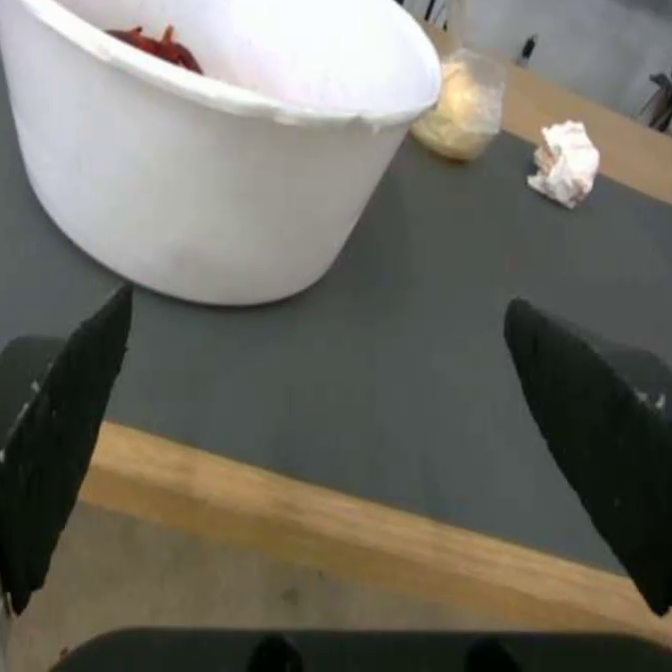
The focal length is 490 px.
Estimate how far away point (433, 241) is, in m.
0.334
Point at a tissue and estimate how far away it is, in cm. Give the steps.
Location: (567, 160)
Edge pixels: (554, 200), (578, 122)
Size in the image = √((578 - 554)² + (200 - 122)²) = 82 px
Actual size ≈ 7.0 cm
Depth = focal length · actual size / size in the image = 490 · 7.0 / 82 = 41.8 cm
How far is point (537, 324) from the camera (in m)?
0.108
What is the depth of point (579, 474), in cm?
9.7
